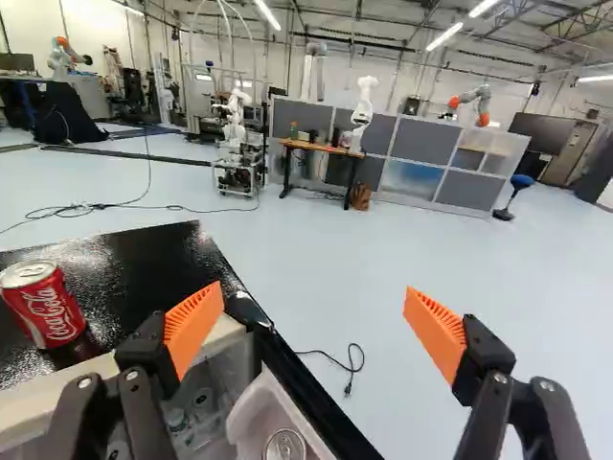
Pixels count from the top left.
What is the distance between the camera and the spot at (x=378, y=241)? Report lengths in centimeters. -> I'd say 242.1 cm.
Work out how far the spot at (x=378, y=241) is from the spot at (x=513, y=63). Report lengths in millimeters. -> The distance is about 7687 mm.
